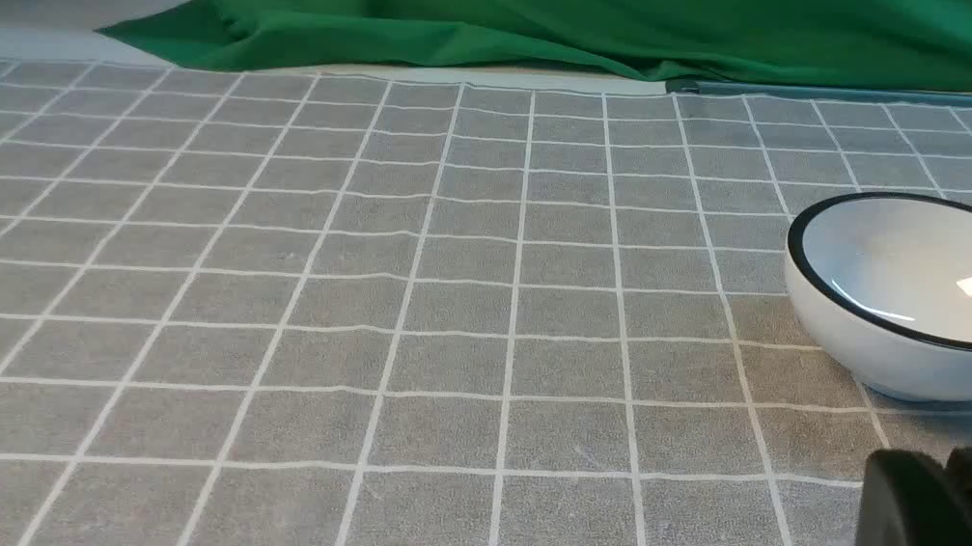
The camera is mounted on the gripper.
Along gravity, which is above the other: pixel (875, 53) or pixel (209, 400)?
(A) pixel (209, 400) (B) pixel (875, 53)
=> B
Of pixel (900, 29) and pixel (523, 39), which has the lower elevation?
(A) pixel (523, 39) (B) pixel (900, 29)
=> A
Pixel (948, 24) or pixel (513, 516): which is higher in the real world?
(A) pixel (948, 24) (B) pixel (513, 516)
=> A
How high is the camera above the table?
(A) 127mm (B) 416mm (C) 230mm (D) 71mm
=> C
